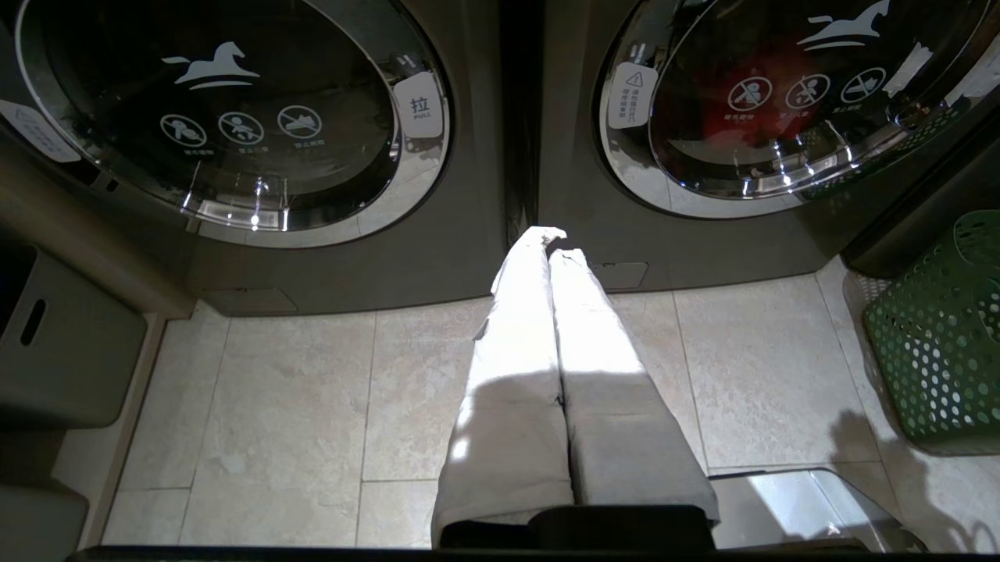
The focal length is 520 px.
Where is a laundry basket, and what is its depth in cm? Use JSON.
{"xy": [932, 318], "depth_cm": 89.4}
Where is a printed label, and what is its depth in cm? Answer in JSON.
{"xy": [633, 83], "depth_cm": 63.6}
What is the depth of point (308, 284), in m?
1.037
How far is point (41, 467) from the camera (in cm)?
101.9
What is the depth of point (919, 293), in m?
0.923
